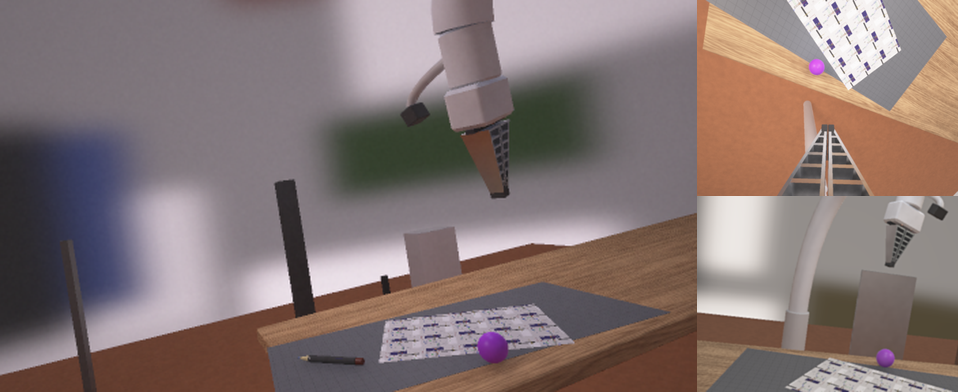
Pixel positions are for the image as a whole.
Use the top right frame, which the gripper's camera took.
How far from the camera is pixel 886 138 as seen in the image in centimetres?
182.8

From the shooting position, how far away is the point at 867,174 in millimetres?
2046

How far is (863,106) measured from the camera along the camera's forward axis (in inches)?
16.93

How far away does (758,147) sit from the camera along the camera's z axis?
144.7 centimetres

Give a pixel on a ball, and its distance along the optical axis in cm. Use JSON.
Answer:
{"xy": [816, 67], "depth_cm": 30.7}

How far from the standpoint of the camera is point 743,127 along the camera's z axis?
132.3 cm

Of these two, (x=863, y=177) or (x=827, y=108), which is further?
(x=863, y=177)

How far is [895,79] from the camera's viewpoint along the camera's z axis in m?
0.416

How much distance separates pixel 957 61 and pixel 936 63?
9.6cm

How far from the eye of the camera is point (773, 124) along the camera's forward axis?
4.527 feet

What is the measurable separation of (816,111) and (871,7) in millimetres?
1208

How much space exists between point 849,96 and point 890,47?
0.199 meters

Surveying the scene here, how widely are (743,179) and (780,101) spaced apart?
3.987ft

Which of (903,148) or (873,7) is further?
(903,148)

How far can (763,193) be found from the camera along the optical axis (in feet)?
5.662

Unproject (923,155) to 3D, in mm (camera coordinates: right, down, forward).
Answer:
(1757, 1044, 2178)

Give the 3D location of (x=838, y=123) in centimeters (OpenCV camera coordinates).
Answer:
(14.1, 32.6, 155.6)

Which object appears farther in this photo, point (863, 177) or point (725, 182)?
point (863, 177)
